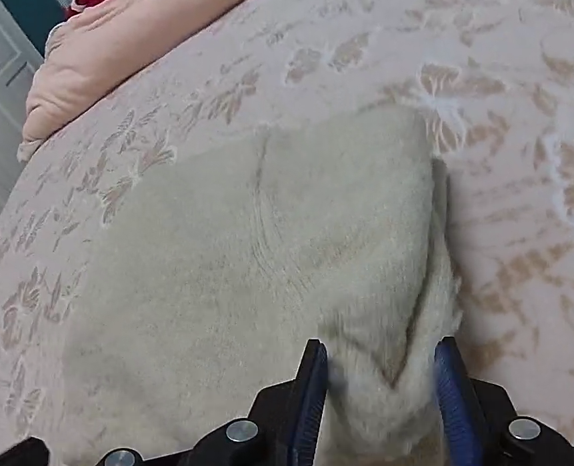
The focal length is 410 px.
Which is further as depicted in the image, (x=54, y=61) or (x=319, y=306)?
(x=54, y=61)

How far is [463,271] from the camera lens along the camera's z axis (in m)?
0.219

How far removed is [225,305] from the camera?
0.215 m

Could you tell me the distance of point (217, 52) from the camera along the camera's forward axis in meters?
0.700

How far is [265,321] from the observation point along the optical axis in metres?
0.194

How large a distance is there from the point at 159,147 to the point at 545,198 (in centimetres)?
47.8

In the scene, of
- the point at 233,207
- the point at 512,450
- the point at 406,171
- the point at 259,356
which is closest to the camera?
the point at 512,450

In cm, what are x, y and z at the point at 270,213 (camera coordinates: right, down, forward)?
(-1.0, -1.1, 24.1)

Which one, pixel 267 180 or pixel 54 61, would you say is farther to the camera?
pixel 54 61

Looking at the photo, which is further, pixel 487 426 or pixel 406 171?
pixel 406 171

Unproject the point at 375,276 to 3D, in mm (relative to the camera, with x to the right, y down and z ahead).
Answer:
(37, 18, 172)

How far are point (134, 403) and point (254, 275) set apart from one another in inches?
3.92

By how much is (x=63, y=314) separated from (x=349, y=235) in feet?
1.283

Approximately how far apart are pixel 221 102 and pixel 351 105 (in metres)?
0.222

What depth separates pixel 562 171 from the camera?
22.2 cm

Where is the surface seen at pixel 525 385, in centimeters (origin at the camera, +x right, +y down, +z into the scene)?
(11.0, 7.3, 16.3)

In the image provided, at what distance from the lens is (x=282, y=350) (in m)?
0.178

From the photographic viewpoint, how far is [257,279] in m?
0.214

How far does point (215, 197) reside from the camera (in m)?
0.281

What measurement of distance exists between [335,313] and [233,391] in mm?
60

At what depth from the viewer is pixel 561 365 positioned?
0.517ft

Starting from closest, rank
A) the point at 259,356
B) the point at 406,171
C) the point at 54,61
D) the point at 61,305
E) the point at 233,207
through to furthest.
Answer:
the point at 259,356 → the point at 406,171 → the point at 233,207 → the point at 61,305 → the point at 54,61

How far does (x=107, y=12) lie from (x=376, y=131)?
1.186m
